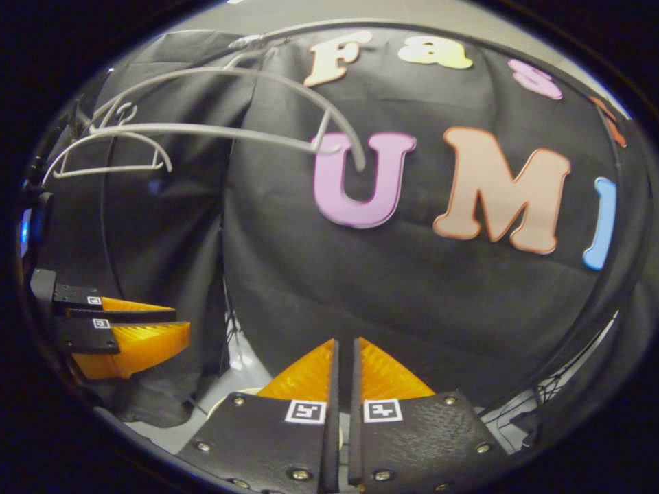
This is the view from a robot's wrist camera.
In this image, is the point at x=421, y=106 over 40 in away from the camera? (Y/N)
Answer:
N
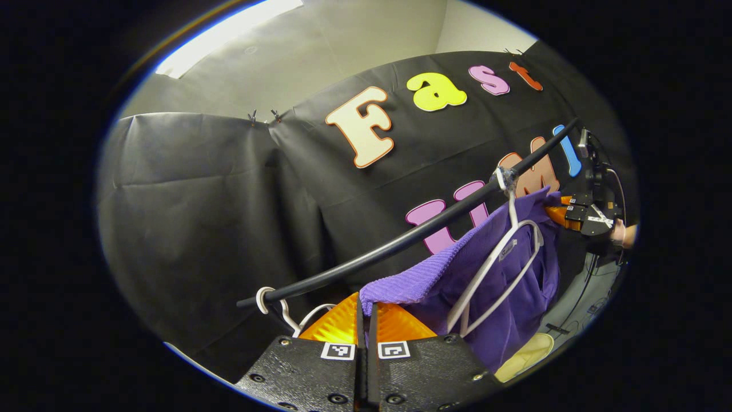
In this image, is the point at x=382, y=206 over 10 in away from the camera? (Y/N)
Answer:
Y
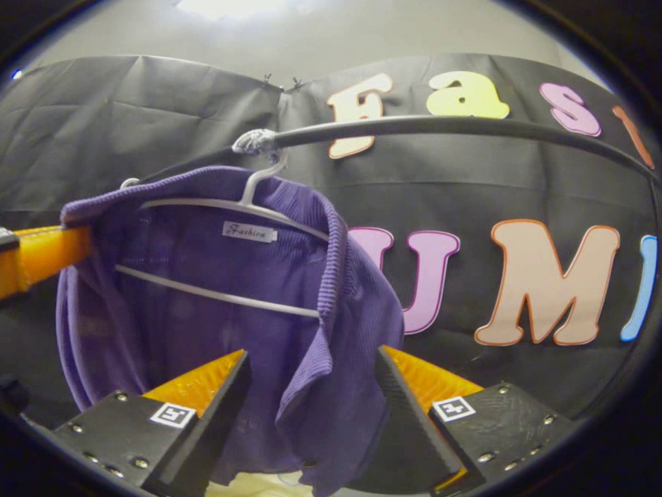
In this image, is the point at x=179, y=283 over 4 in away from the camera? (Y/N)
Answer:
Y
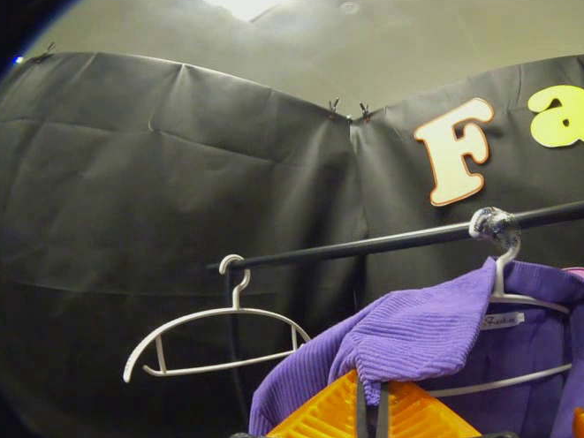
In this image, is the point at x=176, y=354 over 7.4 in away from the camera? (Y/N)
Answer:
Y
